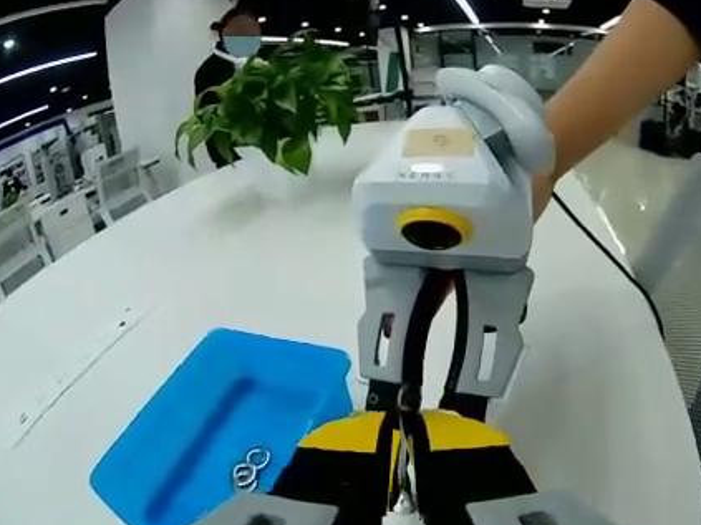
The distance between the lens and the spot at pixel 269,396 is 25.9 cm.
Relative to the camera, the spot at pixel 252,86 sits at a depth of 59.6 cm.
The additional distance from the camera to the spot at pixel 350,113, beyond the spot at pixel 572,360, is 41.9 cm.
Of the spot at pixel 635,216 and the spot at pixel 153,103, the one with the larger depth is the spot at pixel 153,103.
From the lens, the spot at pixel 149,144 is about 279.6 cm away.
